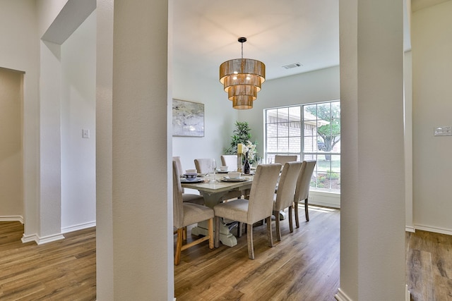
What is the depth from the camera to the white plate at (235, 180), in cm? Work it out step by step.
Opposite edges: (221, 179), (247, 179)
True size parallel to the image plane ≈ 30.7 cm
Size in the image = 247 - 221 = 26 px
Focal length ≈ 220 px
Distance = focal length · true size / size in the image = 220 · 30.7 / 26 = 259.8 cm
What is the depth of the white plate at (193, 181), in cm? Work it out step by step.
Opposite edges: (180, 180), (204, 180)
True size parallel to the image plane ≈ 27.7 cm
Size in the image = 204 - 180 = 24 px
Distance = focal length · true size / size in the image = 220 · 27.7 / 24 = 253.9 cm
